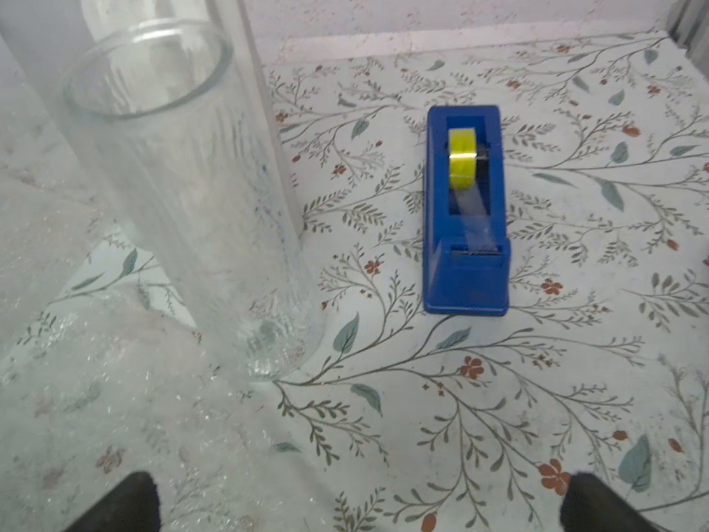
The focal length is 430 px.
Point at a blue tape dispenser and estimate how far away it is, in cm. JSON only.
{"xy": [467, 250], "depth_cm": 26.9}
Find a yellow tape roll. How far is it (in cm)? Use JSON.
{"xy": [463, 136], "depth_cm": 30.7}
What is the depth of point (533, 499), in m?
0.247
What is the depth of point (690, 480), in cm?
24.6
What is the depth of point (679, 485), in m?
0.245
